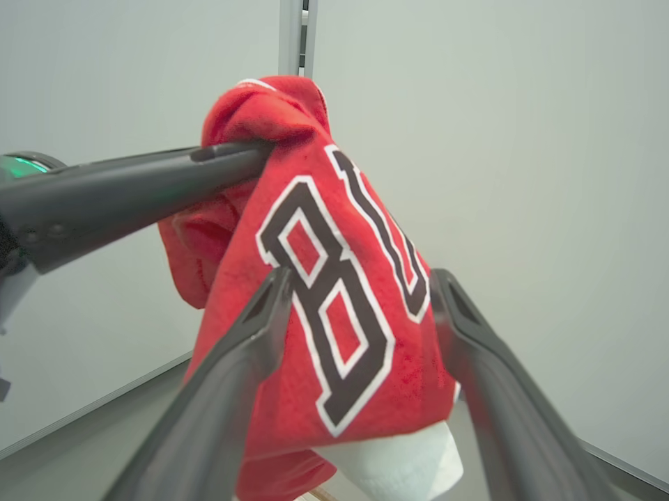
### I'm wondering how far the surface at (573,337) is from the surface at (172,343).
about 75.4 centimeters

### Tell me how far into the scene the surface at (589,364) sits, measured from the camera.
about 57.2 centimeters

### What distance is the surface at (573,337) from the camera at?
about 57.8 centimeters

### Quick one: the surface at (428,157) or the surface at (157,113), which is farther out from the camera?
the surface at (428,157)

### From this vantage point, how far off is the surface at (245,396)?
about 7.6 centimeters

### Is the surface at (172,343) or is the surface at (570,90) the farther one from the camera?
the surface at (172,343)

